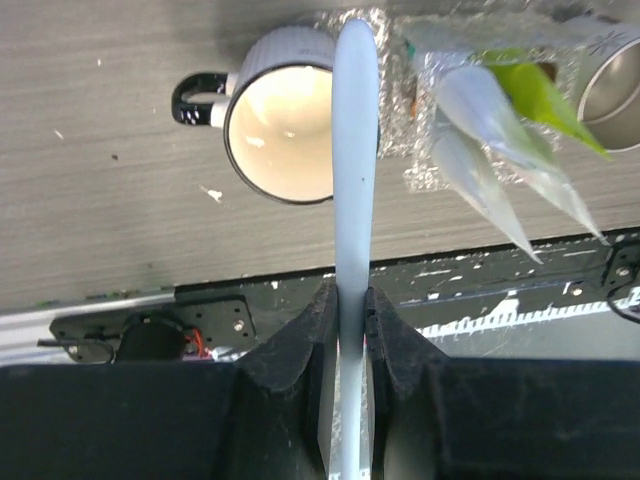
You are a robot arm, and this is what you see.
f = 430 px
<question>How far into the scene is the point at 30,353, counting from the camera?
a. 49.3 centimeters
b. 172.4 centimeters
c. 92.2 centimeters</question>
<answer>a. 49.3 centimeters</answer>
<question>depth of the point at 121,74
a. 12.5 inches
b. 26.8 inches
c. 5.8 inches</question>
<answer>a. 12.5 inches</answer>
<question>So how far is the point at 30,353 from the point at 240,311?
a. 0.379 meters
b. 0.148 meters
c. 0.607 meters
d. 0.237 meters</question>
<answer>d. 0.237 meters</answer>
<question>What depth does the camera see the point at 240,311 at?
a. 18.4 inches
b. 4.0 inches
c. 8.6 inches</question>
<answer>a. 18.4 inches</answer>
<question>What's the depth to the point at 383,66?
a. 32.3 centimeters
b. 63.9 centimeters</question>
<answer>a. 32.3 centimeters</answer>
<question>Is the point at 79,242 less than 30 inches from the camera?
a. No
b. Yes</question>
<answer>b. Yes</answer>
